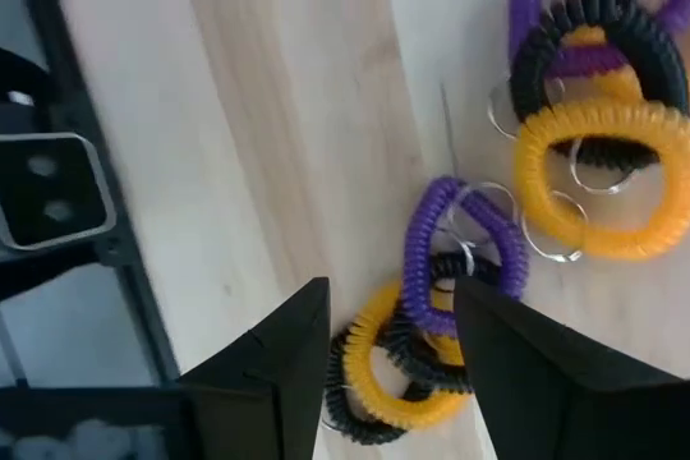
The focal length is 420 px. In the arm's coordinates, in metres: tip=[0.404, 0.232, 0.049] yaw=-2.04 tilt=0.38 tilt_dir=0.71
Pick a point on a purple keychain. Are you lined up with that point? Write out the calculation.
Purple keychain: at (433, 261)
Spot straight below the gripper: (430, 260)
Error right in the picture ~ 0.000 m
Error up in the picture ~ -0.002 m
Picture right, in the arm's axes = (cos(yaw), sin(yaw)) = (cos(-2.04), sin(-2.04)) = (-0.452, -0.892)
Picture up, in the arm's axes = (-sin(yaw), cos(yaw)) = (0.892, -0.452)
Move = error right * picture right + error up * picture up = 0.000 * (-0.452, -0.892) + (-0.002) * (0.892, -0.452) = (-0.002, 0.001) m
Target = tip + move = (0.404, 0.232) + (-0.002, 0.001) = (0.402, 0.233) m
Length of the move = sqrt((-0.002)**2 + 0.001**2) = 0.002 m
Lined up (within 0.02 m)? 0.002 < 0.02, so yes
